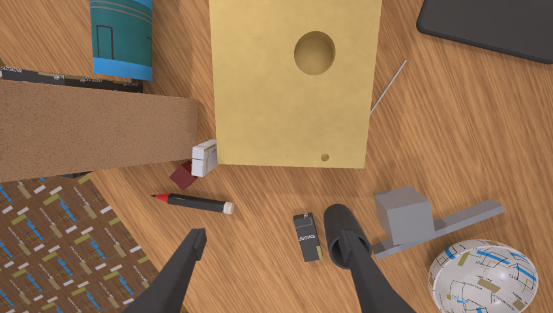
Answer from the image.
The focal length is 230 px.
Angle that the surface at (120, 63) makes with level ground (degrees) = 30
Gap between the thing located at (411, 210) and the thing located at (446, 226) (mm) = 15
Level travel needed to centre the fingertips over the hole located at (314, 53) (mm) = 122
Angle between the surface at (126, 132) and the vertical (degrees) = 34
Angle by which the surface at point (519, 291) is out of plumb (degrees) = 16
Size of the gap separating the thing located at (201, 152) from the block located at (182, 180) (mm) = 19
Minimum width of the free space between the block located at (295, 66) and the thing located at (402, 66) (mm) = 5
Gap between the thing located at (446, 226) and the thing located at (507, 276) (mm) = 16
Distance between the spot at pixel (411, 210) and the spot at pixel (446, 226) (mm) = 72
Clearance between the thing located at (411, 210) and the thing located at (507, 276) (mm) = 43
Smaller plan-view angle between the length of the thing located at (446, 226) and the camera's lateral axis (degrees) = 29
